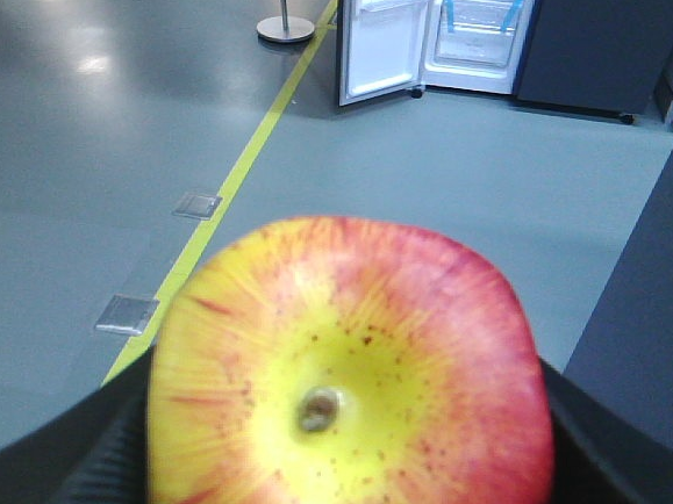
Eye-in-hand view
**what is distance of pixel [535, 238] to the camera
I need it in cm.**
170.3 cm

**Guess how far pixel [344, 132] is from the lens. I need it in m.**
2.121 m

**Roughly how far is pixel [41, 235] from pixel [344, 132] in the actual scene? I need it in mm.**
1061 mm

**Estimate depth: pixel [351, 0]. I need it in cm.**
189.9 cm

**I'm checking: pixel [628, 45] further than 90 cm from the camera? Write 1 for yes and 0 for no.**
1

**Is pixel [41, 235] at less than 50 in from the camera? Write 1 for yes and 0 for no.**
0

